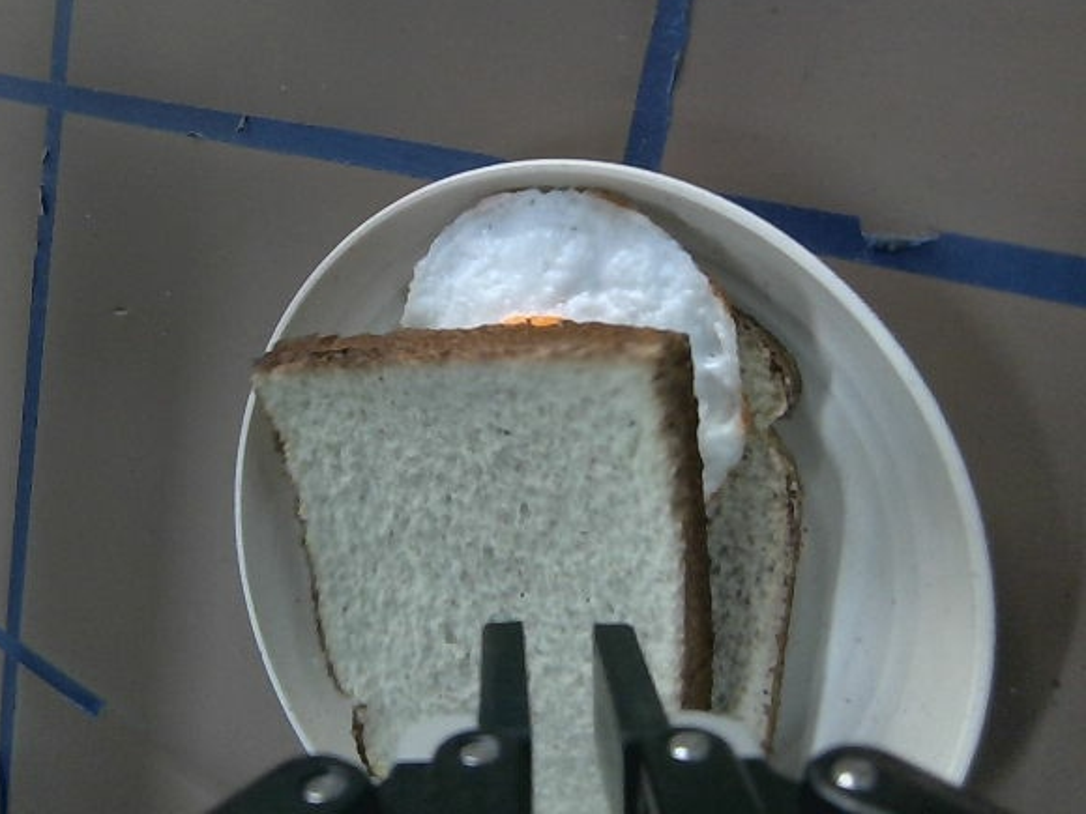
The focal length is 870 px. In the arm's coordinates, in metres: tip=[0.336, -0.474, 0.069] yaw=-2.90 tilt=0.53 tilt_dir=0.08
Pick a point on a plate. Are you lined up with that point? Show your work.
Plate: pixel (892, 622)
Where the gripper would land: (617, 628)
Gap right in the picture ≈ 0.050 m
Gap up in the picture ≈ -0.003 m
Picture right, in the arm's axes = (cos(yaw), sin(yaw)) = (cos(-2.90), sin(-2.90)) = (-0.971, -0.239)
Picture up, in the arm's axes = (-sin(yaw), cos(yaw)) = (0.239, -0.971)
Move = gap right × picture right + gap up × picture up = 0.050 × (-0.971, -0.239) + (-0.003) × (0.239, -0.971) = (-0.049, -0.009) m
Target = tip + move = (0.336, -0.474) + (-0.049, -0.009) = (0.287, -0.483) m
Distance to move = √((-0.049)² + (-0.009)²) = 0.050 m
Lined up (within 0.02 m)? 0.050 ≥ 0.02, so no
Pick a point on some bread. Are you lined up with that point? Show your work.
Bread: pixel (497, 472)
Where the gripper would land: (617, 628)
Gap right in the picture ≈ -0.026 m
Gap up in the picture ≈ 0.032 m
Picture right, in the arm's axes = (cos(yaw), sin(yaw)) = (cos(-2.90), sin(-2.90)) = (-0.971, -0.239)
Picture up, in the arm's axes = (-sin(yaw), cos(yaw)) = (0.239, -0.971)
Move = gap right × picture right + gap up × picture up = -0.026 × (-0.971, -0.239) + 0.032 × (0.239, -0.971) = (0.033, -0.025) m
Target = tip + move = (0.336, -0.474) + (0.033, -0.025) = (0.369, -0.499) m
Distance to move = √(0.033² + (-0.025)²) = 0.041 m
Lined up (within 0.02 m)? 0.041 ≥ 0.02, so no
